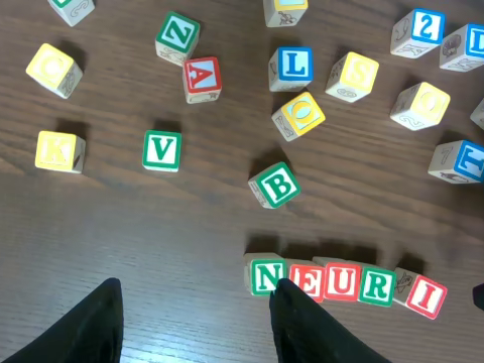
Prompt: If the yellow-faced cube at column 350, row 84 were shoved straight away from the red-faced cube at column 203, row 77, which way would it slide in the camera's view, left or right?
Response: Right.

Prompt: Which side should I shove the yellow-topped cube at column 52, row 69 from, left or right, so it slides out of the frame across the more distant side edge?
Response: Left.

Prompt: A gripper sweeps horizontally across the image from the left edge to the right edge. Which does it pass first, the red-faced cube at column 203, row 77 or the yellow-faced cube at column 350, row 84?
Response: The red-faced cube.

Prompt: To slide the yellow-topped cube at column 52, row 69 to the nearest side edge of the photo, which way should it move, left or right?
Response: Left.

